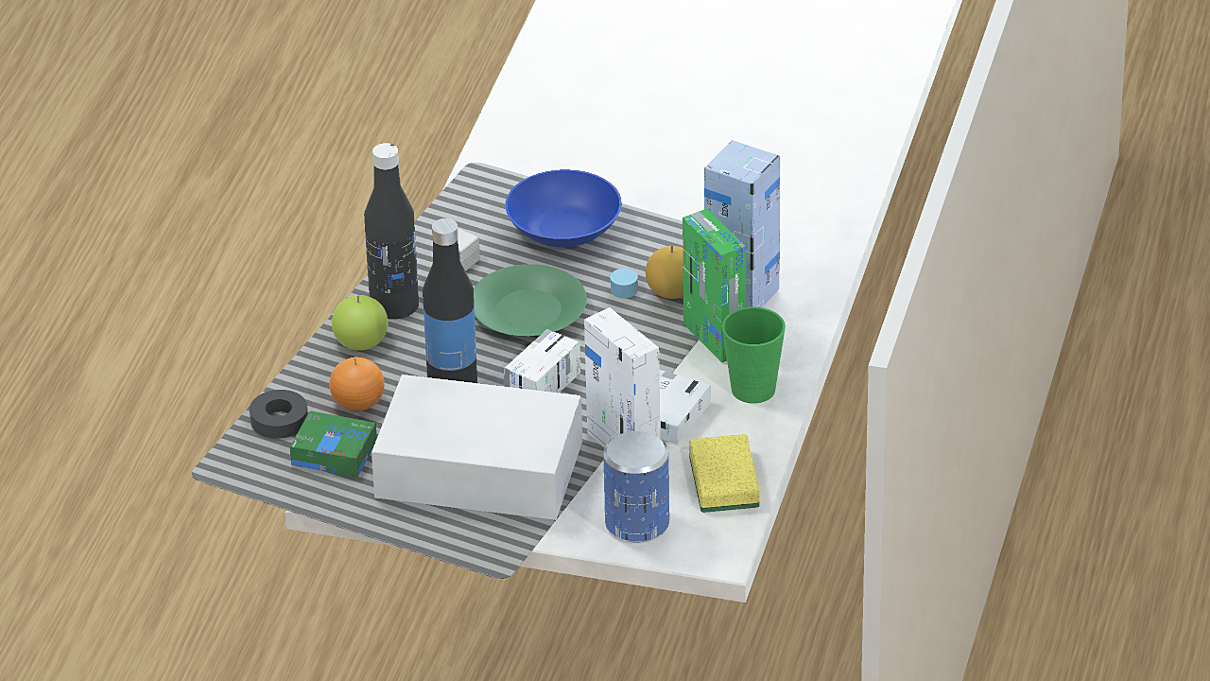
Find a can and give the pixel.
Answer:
(636, 486)

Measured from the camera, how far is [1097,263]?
6.601m

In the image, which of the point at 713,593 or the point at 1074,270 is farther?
the point at 1074,270

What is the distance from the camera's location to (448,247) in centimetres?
531.5

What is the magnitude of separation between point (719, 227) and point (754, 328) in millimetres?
127

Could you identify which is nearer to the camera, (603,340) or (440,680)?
(603,340)

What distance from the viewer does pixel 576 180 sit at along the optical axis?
5719 millimetres

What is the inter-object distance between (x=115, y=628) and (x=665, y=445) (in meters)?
1.126

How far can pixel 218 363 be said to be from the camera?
6.456 metres

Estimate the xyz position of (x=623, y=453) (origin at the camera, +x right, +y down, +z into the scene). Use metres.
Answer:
(0.021, 0.128, 5.174)

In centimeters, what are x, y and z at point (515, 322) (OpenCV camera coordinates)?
(-10.8, -2.2, 553.7)

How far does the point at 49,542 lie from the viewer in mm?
6159

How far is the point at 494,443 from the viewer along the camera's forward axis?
5253 mm

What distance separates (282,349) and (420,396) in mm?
1183

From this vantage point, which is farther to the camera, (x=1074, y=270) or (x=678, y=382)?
(x=1074, y=270)

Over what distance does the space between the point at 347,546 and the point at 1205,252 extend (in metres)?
1.367

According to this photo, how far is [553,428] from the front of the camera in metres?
5.272

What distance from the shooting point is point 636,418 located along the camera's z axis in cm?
526.2
